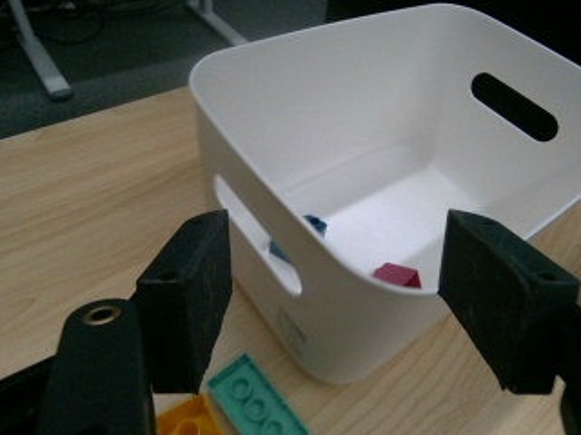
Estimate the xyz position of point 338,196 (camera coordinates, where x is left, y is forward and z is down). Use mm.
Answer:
(-44, 361, -19)

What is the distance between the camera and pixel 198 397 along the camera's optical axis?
22.7 centimetres

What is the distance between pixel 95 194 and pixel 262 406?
222mm

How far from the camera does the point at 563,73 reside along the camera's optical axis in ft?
0.920

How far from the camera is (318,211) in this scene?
347 mm

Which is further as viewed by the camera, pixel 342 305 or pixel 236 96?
pixel 236 96

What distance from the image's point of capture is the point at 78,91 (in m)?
1.403

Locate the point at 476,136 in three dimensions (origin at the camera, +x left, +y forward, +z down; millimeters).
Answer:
(-169, 353, -73)

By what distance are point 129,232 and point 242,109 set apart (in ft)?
0.456

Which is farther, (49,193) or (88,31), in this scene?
(88,31)

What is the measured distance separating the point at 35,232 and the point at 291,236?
24.0 cm

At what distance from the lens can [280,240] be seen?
181 mm

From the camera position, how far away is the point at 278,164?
32.7 cm

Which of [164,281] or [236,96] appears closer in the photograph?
[164,281]

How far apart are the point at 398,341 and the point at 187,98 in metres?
0.343

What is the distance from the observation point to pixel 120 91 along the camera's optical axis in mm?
1432

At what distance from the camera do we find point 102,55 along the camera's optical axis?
155.8 cm

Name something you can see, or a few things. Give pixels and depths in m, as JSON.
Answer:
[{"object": "white bin", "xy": [349, 109], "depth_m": 0.339}]
